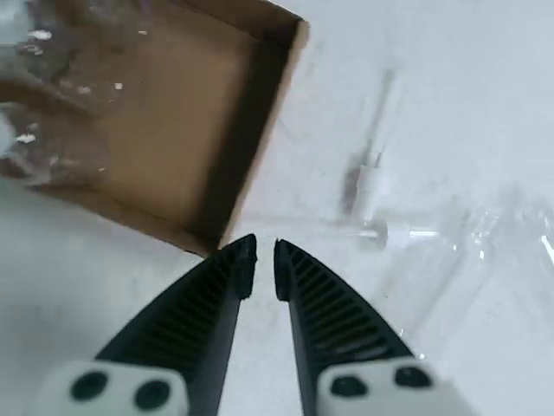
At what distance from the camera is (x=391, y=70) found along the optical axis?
28.7cm

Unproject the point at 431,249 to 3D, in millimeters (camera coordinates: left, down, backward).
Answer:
(-111, 31, -297)

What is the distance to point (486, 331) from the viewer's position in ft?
0.994

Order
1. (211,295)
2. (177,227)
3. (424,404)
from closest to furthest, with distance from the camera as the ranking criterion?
(424,404)
(211,295)
(177,227)

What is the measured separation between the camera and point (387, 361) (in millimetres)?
82

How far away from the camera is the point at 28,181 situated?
0.833 ft

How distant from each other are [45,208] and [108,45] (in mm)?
121

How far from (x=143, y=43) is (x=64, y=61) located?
54 mm

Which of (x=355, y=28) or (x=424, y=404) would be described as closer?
(x=424, y=404)

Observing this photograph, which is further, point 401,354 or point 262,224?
point 262,224

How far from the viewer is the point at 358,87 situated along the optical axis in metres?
0.287

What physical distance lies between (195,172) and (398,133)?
15.2cm

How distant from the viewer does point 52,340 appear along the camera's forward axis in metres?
0.279

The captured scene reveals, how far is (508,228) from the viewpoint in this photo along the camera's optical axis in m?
0.301

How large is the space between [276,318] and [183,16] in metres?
0.226

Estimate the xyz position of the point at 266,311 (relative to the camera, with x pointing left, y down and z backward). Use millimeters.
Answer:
(14, 77, -290)

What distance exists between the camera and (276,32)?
0.261 meters

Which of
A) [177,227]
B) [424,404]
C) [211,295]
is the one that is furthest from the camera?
[177,227]

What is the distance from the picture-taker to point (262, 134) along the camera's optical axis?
0.282 m

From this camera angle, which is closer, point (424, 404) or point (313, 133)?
point (424, 404)

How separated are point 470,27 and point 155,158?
9.83 inches

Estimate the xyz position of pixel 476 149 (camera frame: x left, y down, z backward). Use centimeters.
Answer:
(-14.5, -4.4, -29.6)

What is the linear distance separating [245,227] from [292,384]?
0.402ft
